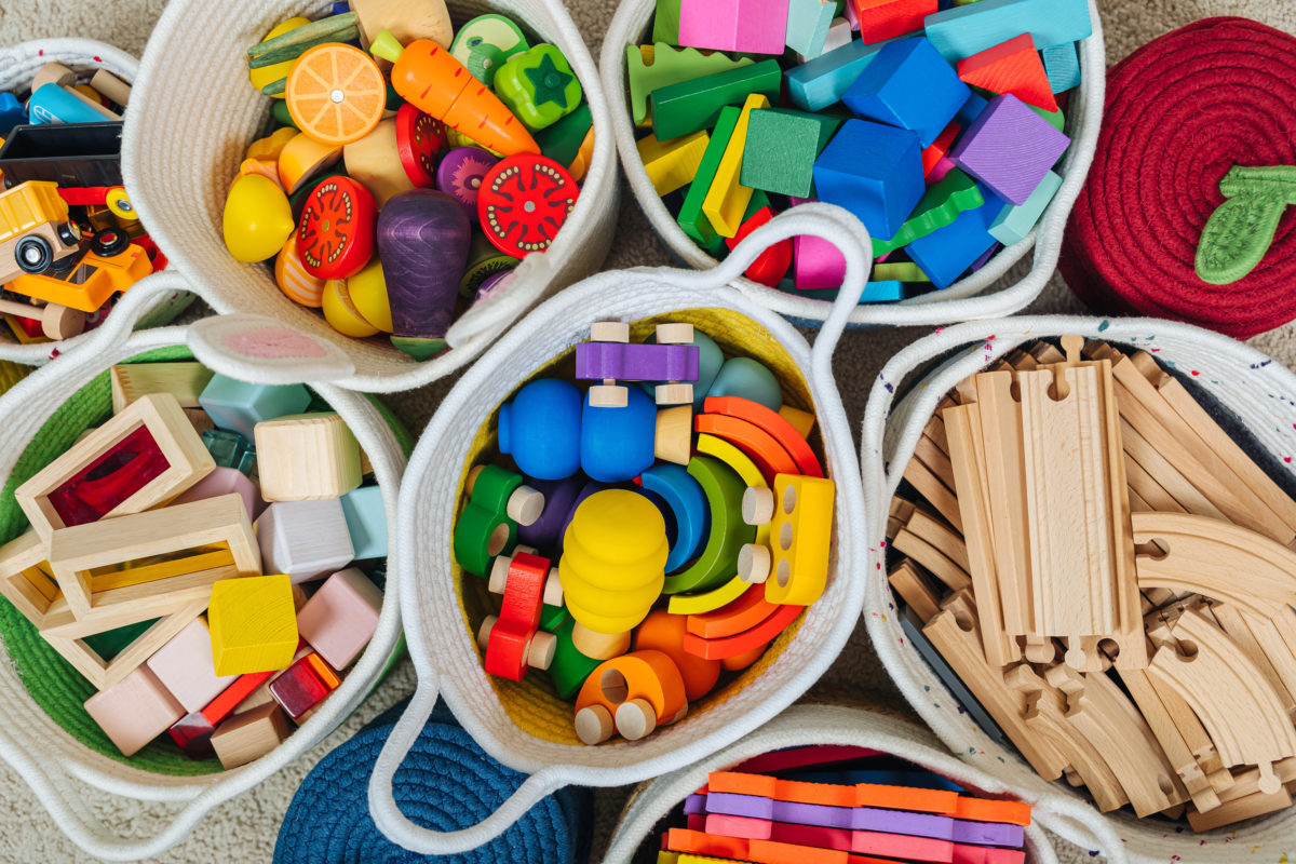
The Euclidean distance from the blue wooden block at (908, 90) to the green wooden block at (704, 183) measures 8.9 cm.
Width-wise, the blue wooden block at (908, 90) comes in at 3.7 cm.
The overall length of the yellow wooden block at (727, 177) works out to 6.1 cm.
The camera is separated from the green wooden block at (704, 183) by 41.4 cm.
The yellow wooden block at (727, 177) appears at a camera distance of 40.9 cm.
